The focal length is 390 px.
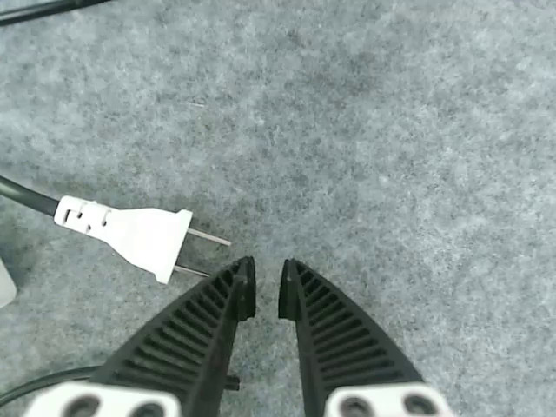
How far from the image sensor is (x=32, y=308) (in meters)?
0.130

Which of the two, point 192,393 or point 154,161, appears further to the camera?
point 154,161

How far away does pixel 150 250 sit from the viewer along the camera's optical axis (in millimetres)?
122

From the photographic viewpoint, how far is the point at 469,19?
15.2 cm

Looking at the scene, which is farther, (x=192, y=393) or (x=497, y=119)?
(x=497, y=119)

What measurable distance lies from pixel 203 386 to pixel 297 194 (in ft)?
0.248

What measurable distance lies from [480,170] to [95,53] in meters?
0.146

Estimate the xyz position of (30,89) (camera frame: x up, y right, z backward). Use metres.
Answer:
(0.041, -0.088, -0.135)

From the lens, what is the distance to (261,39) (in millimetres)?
144

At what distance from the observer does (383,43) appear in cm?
14.8

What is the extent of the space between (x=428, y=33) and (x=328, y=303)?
11.1cm

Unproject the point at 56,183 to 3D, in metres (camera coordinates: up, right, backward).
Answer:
(0.009, -0.078, -0.134)

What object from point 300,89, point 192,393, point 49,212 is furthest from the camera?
point 300,89

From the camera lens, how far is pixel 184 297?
0.104 m

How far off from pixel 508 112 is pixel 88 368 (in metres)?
0.176

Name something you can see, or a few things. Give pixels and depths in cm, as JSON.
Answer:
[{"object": "side plug", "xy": [130, 234], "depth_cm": 12.2}]

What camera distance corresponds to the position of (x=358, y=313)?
0.329 feet

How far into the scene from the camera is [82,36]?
138 millimetres
